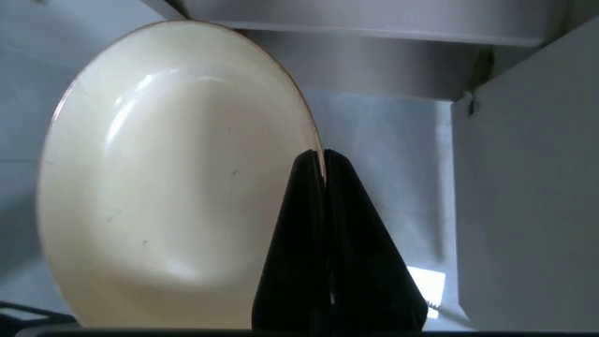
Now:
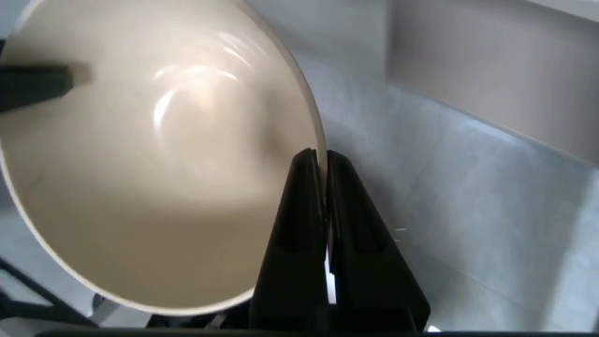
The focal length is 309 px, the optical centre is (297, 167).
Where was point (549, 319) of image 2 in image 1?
[444, 217]
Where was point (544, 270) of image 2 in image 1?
[430, 182]
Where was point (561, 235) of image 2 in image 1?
[433, 152]
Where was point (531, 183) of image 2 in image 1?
[401, 121]
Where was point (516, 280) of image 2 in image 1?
[414, 196]
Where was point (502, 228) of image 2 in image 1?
[393, 162]
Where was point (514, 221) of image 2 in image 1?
[399, 153]
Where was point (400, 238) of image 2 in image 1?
hidden
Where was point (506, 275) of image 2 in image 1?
[407, 195]
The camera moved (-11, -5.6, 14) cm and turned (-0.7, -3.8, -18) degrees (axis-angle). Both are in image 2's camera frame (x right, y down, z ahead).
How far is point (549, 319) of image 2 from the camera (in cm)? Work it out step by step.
Match in image 1: (444, 217)
Lens distortion: small
Corrected for the turn = (444, 217) rotated by (0.7, 3.8, 18) degrees = (446, 262)
Parallax in x = 446 − 549 = -103 px
Pixels from centre = 446 − 297 = 149 px
Depth = (focal length × move right − pixels from centre × move ahead) / parallax = (309 × (-11) − 149 × 14) / (-103) = (-3399 − 2086) / (-103) = -5485 / (-103) = 53.3 cm
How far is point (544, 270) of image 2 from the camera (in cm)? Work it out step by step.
Match in image 1: (430, 182)
Lens distortion: small
Corrected for the turn = (430, 182) rotated by (0.7, 3.8, 18) degrees = (443, 223)
Parallax in x = 443 − 544 = -101 px
Pixels from centre = 443 − 297 = 146 px
Depth = (focal length × move right − pixels from centre × move ahead) / parallax = (309 × (-11) − 146 × 14) / (-101) = (-3399 − 2044) / (-101) = -5443 / (-101) = 53.9 cm
